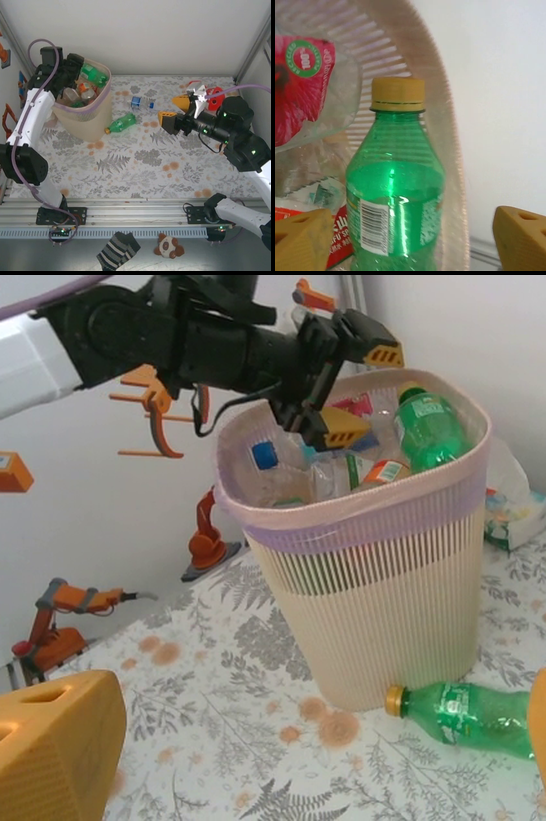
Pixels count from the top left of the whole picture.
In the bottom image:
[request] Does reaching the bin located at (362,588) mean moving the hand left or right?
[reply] right
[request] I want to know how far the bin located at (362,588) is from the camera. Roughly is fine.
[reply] approximately 46 centimeters
